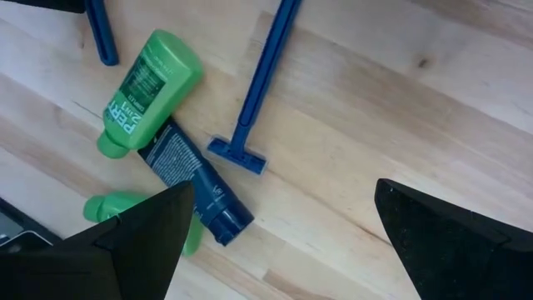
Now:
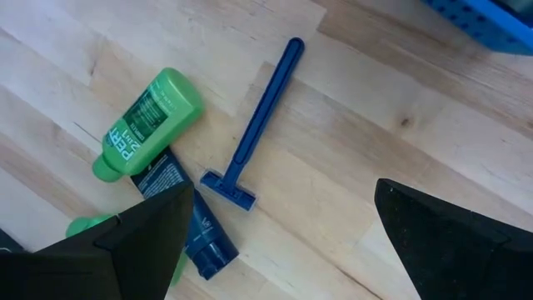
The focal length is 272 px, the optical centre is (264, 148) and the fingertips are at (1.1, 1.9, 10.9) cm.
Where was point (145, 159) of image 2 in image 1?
[148, 131]
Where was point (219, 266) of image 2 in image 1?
[235, 232]
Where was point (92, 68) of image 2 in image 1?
[82, 41]
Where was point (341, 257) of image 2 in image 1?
[360, 214]
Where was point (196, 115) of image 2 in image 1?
[195, 79]
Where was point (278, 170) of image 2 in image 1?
[287, 129]
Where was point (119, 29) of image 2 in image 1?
out of view
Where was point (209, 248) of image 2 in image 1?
[223, 215]
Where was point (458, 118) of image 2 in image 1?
[485, 53]
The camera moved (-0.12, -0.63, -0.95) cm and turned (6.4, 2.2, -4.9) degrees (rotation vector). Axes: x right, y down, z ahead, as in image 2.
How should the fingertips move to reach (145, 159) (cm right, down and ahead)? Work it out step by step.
In image 1: (148, 131)
Lens distortion: small
Without the rotation = (148, 131) rotated by (-6.4, -2.2, 4.9) degrees = (136, 151)
Shift in x = 136 - 145 = -9 px, too small to triangulate
Estimated depth ~ 19.1 cm
Right of the camera = (x - centre x) * depth / focal length = (145 - 264) * 19.1 / 272 = -8.4 cm
Down from the camera = (y - centre y) * depth / focal length = (159 - 148) * 19.1 / 272 = 0.8 cm
Offset = (right, down, depth) - fingertips = (-8.4, 0.8, 19.1) - (1.1, 1.9, 10.9) = (-9.5, -1.1, 8.2) cm
Is that point where the fingertips would close? no
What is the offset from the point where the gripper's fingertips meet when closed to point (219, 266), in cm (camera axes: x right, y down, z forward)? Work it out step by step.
In image 1: (235, 232)
Lens distortion: small
Without the rotation = (235, 232) rotated by (-6.4, -2.2, 4.9) degrees = (214, 264)
Shift in x = 214 - 219 = -5 px, too small to triangulate
Estimated depth ~ 17.7 cm
Right of the camera = (x - centre x) * depth / focal length = (219 - 264) * 17.7 / 272 = -2.9 cm
Down from the camera = (y - centre y) * depth / focal length = (266 - 148) * 17.7 / 272 = 7.7 cm
Offset = (right, down, depth) - fingertips = (-2.9, 7.7, 17.7) - (1.1, 1.9, 10.9) = (-4.0, 5.8, 6.8) cm
Is that point where the fingertips would close? no
